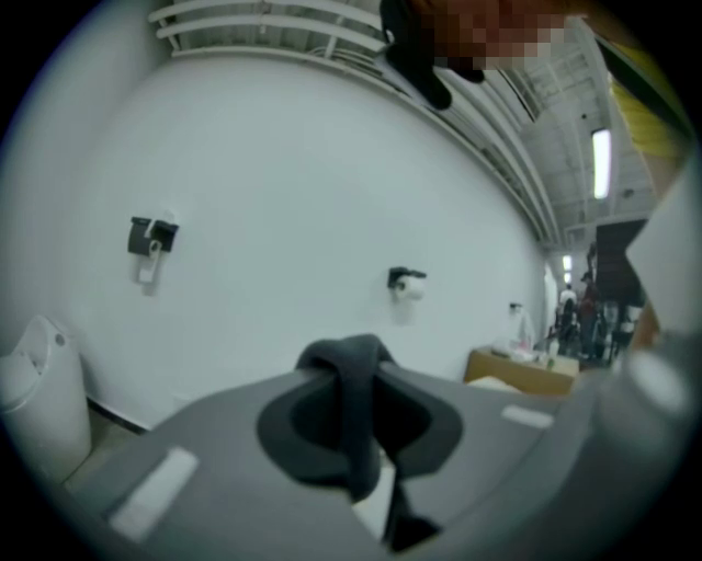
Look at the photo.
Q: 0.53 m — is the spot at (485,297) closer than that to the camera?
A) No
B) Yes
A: A
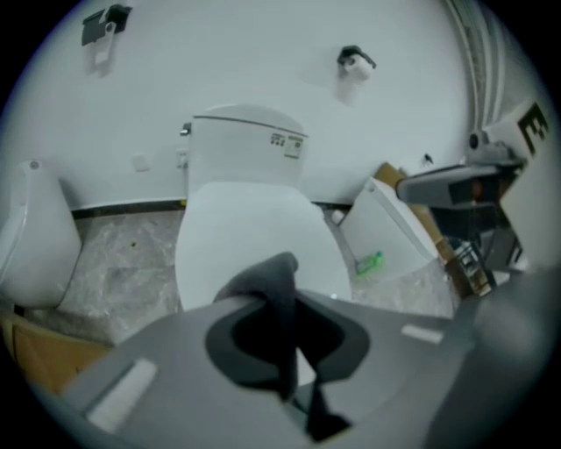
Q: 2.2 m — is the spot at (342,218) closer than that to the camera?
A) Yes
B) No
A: A
